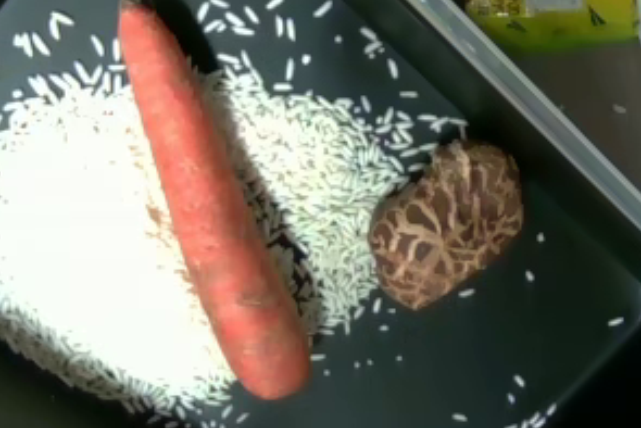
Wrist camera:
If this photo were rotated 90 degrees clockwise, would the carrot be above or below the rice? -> below
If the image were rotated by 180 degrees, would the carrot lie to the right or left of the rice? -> left
